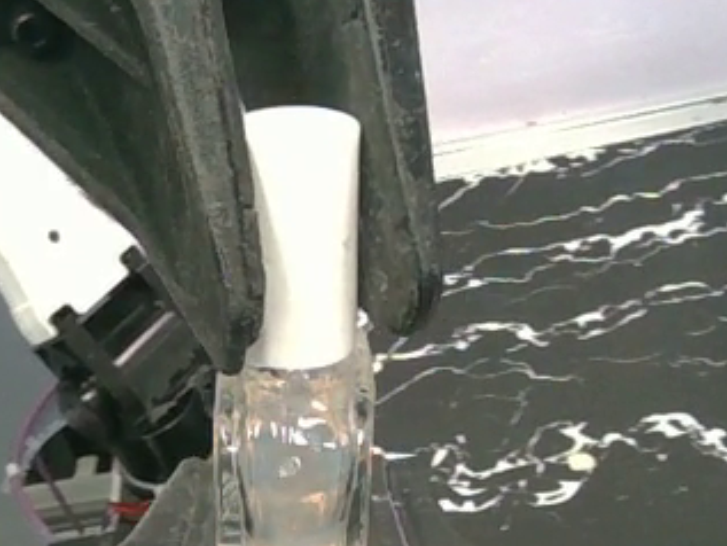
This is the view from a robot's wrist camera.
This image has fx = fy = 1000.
1. What's the distance from my viewpoint to pixel (501, 184)?
28.4 inches
2. From the viewpoint of this shot, is pixel (572, 336) under 16 inches away? Reply YES or NO.
NO
3. Please tell me the depth of pixel (565, 375) as seen from the camera.
23.1 inches
4. Estimate depth: pixel (358, 274).
5.1 inches
5. quick q: pixel (53, 430) under 40 inches from the cam? Reply YES or NO.
YES
6. How far from pixel (131, 173) is pixel (501, 184)?
23.3 inches
